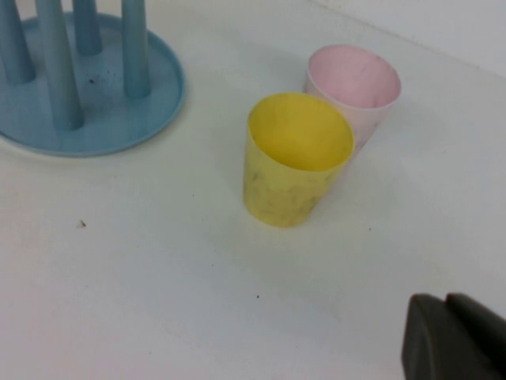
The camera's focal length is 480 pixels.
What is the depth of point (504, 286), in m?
0.39
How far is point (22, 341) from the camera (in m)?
0.30
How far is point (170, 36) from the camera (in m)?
0.50
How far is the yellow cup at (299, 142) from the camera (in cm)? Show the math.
Physical size ≈ 10.0 cm
Opposite edges: (293, 224), (304, 94)
Size in pixels = √((304 - 293)² + (224 - 94)²) = 130 px
Distance from the camera = focal length · physical size / size in pixels = 480 · 10.0 / 130 = 36.9 cm
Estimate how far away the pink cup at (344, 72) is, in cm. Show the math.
Physical size ≈ 7.8 cm
Opposite edges: (323, 46), (382, 120)
Size in pixels = √((382 - 323)² + (120 - 46)²) = 95 px
Distance from the camera = focal length · physical size / size in pixels = 480 · 7.8 / 95 = 39.4 cm
